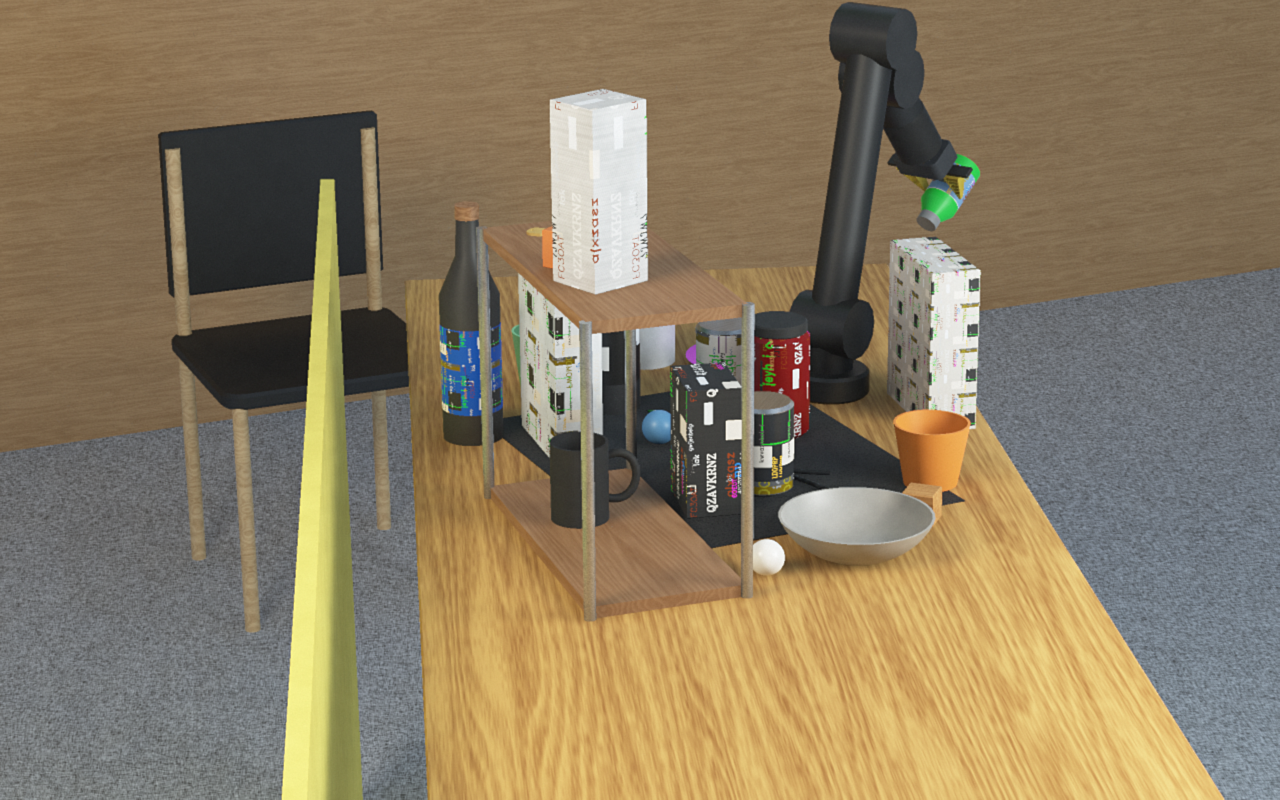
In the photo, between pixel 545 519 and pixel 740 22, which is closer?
pixel 545 519

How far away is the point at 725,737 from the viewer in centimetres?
269.0

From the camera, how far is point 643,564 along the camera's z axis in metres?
3.064

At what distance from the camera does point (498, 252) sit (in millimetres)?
3137

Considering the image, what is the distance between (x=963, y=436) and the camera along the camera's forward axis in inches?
129.37

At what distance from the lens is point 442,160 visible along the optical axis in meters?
6.222

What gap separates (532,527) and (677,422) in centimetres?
21.8

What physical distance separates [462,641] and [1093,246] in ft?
14.256

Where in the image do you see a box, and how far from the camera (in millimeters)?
(705, 439), 3202 millimeters

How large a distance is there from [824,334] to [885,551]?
1.927 ft

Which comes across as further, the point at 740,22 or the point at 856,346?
the point at 740,22

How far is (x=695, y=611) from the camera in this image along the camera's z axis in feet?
9.771

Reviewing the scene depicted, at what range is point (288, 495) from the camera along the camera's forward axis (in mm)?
5753

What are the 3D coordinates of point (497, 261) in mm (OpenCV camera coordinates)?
(-325, -316, 6350)

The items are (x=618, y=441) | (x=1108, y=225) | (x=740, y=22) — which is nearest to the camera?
(x=618, y=441)

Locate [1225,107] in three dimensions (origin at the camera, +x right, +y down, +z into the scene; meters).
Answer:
(1.480, -0.739, 7.032)

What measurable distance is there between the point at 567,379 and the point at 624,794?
2.877 ft

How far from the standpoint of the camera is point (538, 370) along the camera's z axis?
11.250 feet
